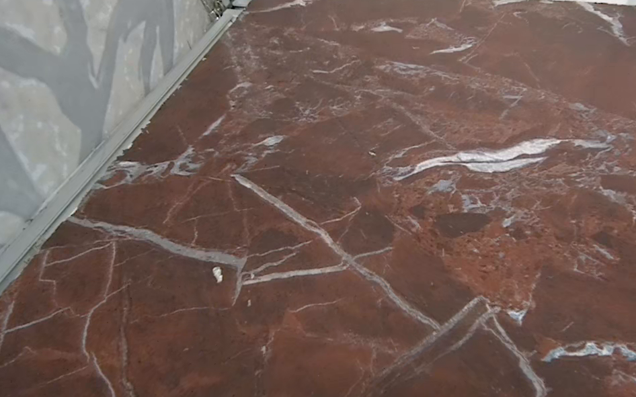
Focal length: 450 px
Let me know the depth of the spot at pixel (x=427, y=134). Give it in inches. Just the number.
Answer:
10.5
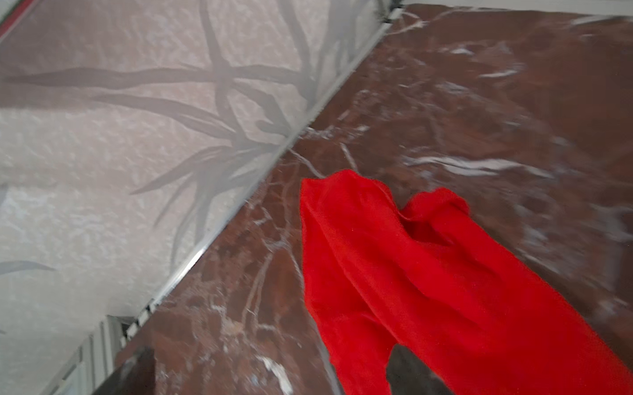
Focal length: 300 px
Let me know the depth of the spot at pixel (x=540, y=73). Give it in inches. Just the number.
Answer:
13.4
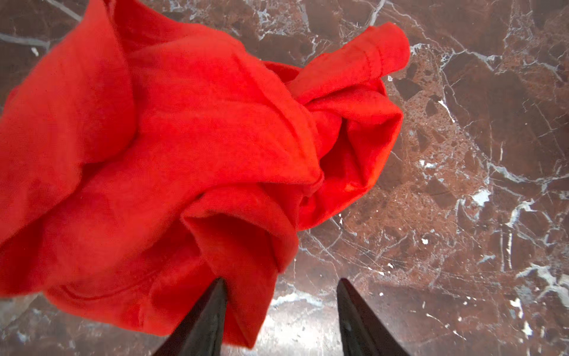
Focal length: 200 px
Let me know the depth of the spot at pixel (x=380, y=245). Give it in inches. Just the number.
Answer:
7.5
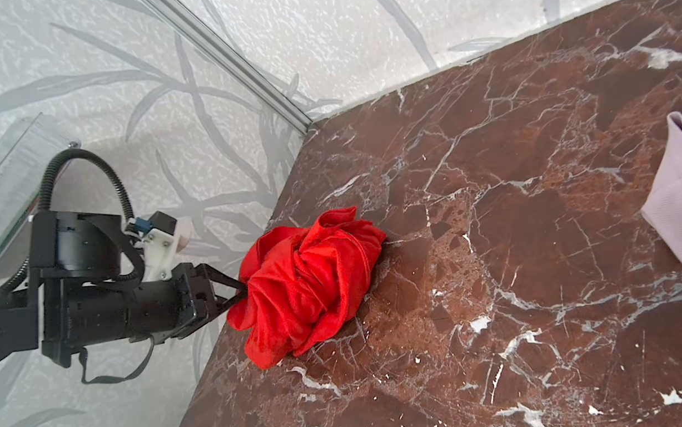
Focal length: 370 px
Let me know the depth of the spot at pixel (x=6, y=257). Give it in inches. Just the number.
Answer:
25.8
